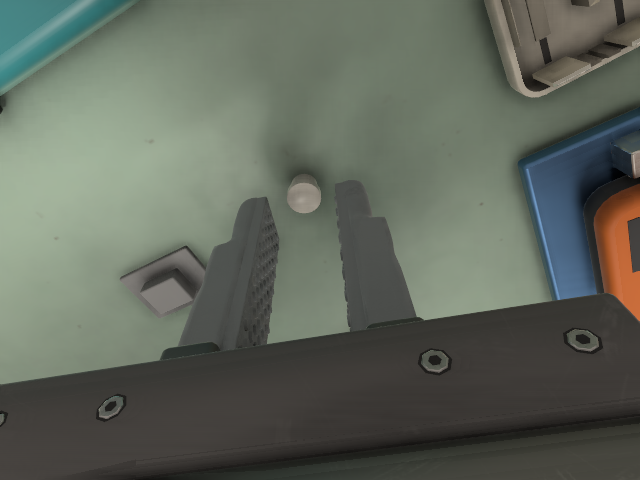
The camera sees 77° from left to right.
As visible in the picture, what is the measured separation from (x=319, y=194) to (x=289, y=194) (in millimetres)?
12

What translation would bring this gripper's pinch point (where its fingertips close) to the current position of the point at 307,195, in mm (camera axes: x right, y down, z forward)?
(0, -7, 6)

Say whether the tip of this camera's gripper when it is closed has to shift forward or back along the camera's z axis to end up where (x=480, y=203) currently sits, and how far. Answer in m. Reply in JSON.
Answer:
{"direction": "forward", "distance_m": 0.025}

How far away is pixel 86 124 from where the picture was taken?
0.506 ft

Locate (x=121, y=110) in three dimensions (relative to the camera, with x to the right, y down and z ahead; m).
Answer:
(-0.075, -0.049, 0.152)

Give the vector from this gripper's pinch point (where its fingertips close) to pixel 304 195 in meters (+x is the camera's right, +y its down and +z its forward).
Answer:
(-0.001, -0.007, 0.006)

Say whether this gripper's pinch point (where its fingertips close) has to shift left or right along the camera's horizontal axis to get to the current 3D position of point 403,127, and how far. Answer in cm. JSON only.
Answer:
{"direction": "right", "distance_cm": 3.8}

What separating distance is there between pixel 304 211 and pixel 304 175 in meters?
0.01

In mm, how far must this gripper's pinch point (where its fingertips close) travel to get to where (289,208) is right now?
26

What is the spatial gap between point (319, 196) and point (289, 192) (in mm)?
12

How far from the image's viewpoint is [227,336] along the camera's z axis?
0.09m

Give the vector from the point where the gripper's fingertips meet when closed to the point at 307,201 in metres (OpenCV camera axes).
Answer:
(0.000, -0.005, 0.008)

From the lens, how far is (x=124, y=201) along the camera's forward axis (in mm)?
173

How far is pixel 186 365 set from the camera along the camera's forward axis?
67mm

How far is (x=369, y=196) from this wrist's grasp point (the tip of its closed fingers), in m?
0.04

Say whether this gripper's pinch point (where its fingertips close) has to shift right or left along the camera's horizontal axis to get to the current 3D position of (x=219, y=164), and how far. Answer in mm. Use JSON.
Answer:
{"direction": "left", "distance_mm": 36}

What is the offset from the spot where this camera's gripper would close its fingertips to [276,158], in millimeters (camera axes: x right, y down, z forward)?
(-12, -23, 11)

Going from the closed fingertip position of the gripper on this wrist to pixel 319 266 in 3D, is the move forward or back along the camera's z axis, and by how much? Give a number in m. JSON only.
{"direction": "forward", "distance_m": 0.042}

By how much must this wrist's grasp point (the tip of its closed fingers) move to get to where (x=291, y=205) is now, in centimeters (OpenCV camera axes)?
(-0.6, -0.3, 0.9)

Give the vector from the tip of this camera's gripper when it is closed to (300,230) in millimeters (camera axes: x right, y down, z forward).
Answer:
(-4, 6, 31)
